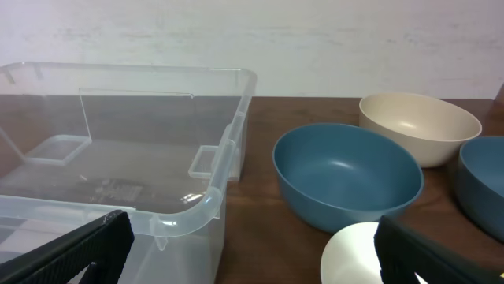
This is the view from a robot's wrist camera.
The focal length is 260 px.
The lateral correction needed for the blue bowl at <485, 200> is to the right.
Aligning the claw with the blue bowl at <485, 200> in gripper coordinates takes 25 cm right and 10 cm down.
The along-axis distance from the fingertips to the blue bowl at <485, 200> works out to 15 cm.
